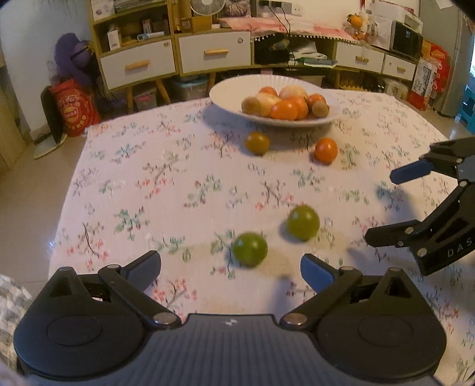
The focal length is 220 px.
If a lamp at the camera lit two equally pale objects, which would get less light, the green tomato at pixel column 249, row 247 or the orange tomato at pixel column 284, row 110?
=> the orange tomato
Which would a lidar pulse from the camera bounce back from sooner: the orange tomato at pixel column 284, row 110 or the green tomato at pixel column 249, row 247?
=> the green tomato
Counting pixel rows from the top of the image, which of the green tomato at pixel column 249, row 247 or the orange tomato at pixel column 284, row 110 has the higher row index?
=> the green tomato
